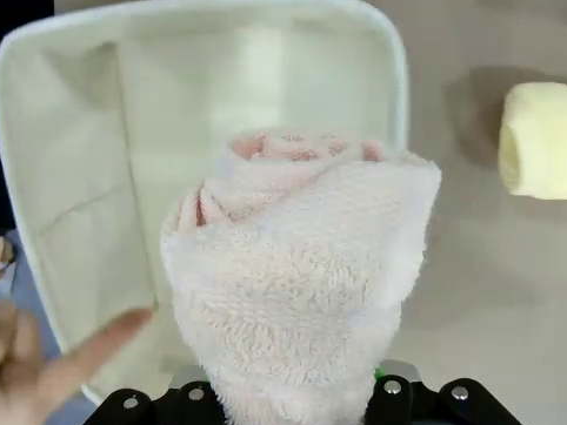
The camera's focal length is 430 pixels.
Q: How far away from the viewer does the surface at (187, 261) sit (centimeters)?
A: ~8.9 cm
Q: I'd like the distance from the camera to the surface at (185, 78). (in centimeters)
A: ~30.8 cm
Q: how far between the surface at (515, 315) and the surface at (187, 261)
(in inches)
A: ~14.7 in
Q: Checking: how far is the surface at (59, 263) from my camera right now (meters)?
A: ~0.264 m
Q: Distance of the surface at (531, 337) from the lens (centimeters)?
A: ~36.5 cm
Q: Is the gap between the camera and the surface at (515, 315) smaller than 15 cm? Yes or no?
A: no
